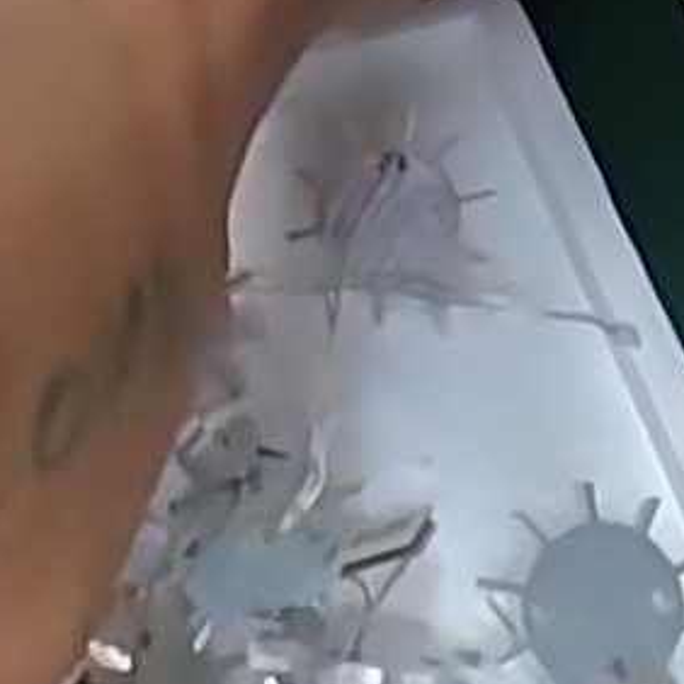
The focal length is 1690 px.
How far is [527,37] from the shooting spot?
1.179ft

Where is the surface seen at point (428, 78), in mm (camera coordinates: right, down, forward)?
(18, -55, 351)

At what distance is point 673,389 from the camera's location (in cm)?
31.4

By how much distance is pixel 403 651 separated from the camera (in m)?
0.296

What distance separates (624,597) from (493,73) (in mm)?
121

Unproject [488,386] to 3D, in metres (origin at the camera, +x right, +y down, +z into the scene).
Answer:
(0.028, 0.009, 0.326)

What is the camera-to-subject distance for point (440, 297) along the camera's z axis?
329mm

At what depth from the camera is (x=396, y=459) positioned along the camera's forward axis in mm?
318

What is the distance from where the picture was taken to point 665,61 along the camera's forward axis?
1.383ft

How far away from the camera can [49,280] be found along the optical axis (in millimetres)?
160

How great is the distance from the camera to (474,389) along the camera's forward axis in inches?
12.85

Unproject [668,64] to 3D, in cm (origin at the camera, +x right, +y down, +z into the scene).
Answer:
(8.3, -7.1, 42.3)

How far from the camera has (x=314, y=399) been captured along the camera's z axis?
1.072ft
